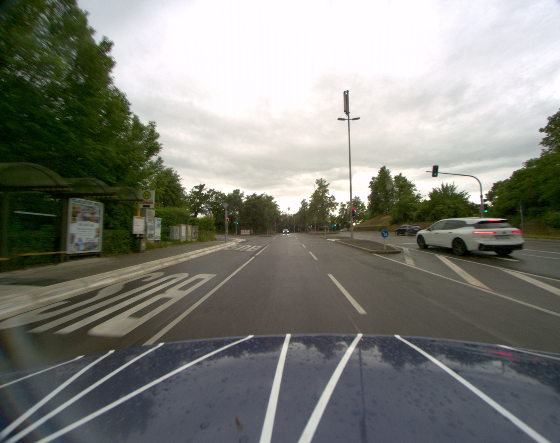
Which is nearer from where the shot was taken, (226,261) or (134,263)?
(134,263)

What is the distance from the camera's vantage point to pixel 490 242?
25.9 ft

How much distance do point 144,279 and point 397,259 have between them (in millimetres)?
10466

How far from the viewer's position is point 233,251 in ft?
45.8

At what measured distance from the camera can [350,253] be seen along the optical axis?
11.8m

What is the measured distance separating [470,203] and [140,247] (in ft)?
133

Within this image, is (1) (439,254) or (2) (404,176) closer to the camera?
(1) (439,254)

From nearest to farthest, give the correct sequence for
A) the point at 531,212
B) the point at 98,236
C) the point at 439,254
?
the point at 98,236 → the point at 439,254 → the point at 531,212

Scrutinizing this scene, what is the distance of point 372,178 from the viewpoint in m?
64.7

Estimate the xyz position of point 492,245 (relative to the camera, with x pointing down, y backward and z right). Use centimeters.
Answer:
(95, -787, 832)

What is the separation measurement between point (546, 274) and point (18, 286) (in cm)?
1435

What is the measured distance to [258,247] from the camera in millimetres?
17865

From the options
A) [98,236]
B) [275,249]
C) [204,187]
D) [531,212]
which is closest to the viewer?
[98,236]

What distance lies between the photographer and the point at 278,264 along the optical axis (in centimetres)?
935

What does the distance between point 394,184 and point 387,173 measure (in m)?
3.68

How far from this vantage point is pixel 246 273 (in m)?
7.76

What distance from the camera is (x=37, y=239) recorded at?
23.3 feet

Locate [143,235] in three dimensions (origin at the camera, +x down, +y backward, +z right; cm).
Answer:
(74, -1144, -716)

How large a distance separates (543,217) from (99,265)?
31.0m

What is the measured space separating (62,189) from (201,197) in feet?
136

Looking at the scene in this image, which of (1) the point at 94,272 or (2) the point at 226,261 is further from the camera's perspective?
(2) the point at 226,261

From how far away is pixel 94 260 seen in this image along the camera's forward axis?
29.0ft

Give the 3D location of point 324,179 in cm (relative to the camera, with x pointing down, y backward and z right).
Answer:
(-890, -4567, 979)
